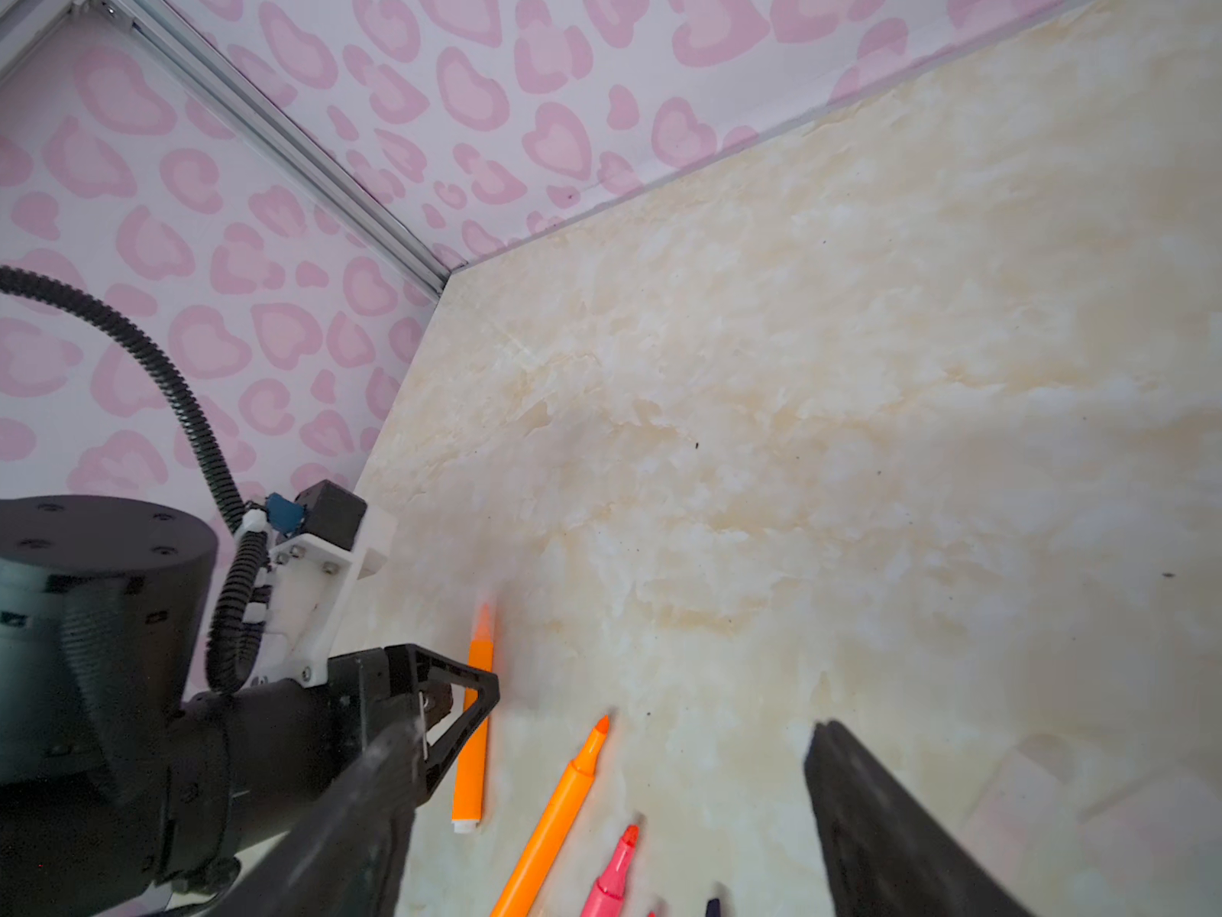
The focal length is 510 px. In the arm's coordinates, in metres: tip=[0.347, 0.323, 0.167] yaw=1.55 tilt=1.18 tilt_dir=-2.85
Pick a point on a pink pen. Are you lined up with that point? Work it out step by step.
Pink pen: at (605, 883)
Spot straight below the gripper: (844, 797)
Error right in the picture ≈ -0.106 m
Error up in the picture ≈ -0.027 m
Picture right, in the arm's axes = (cos(yaw), sin(yaw)) = (cos(1.55), sin(1.55)) = (0.021, 1.000)
Picture up, in the arm's axes = (-sin(yaw), cos(yaw)) = (-1.000, 0.021)
Move = error right × picture right + error up × picture up = -0.106 × (0.021, 1.000) + (-0.027) × (-1.000, 0.021) = (0.025, -0.107) m
New position = tip + move = (0.347, 0.323) + (0.025, -0.107) = (0.372, 0.216) m
Length of the move = √(0.025² + (-0.107)²) = 0.110 m
Lined up (within 0.02 m)? 0.110 ≥ 0.02, so no
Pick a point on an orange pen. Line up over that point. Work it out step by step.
Orange pen: at (544, 845)
Spot straight below the gripper: (844, 797)
Error right in the picture ≈ -0.143 m
Error up in the picture ≈ -0.014 m
Picture right, in the arm's axes = (cos(yaw), sin(yaw)) = (cos(1.55), sin(1.55)) = (0.021, 1.000)
Picture up, in the arm's axes = (-sin(yaw), cos(yaw)) = (-1.000, 0.021)
Move = error right × picture right + error up × picture up = -0.143 × (0.021, 1.000) + (-0.014) × (-1.000, 0.021) = (0.011, -0.143) m
New position = tip + move = (0.347, 0.323) + (0.011, -0.143) = (0.358, 0.180) m
Length of the move = √(0.011² + (-0.143)²) = 0.143 m
Already lined up (within 0.02 m)? 0.143 ≥ 0.02, so no
